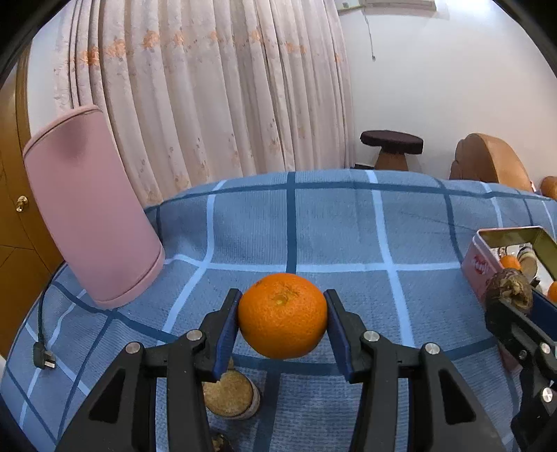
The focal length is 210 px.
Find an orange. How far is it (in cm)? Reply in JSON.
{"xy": [283, 311], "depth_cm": 9.0}
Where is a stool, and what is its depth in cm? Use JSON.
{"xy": [395, 145], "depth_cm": 154.2}
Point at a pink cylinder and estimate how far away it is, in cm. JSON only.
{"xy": [97, 223], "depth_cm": 16.0}
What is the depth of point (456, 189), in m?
0.22
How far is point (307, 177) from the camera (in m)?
0.26
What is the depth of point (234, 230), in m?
0.25
